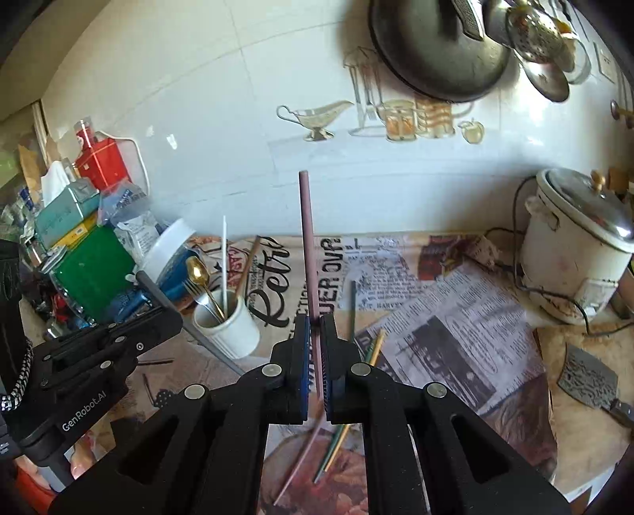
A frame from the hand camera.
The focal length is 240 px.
Prompt: Can you tell how far pixel (464, 299) is from the camera?
A. 77 centimetres
B. 332 centimetres
C. 37 centimetres
D. 160 centimetres
Response: C.

Prompt: Depth-wise, pixel (210, 175) or pixel (364, 316): which comes first?
A. pixel (210, 175)
B. pixel (364, 316)
Response: B.

Prompt: In this picture, how far from the camera is pixel (281, 110)?
A. 53 centimetres
B. 37 centimetres
C. 26 centimetres
D. 76 centimetres
Response: B.

Prompt: Let me know the depth of pixel (141, 414).
A. 30 centimetres
B. 51 centimetres
C. 86 centimetres
D. 144 centimetres
Response: A.

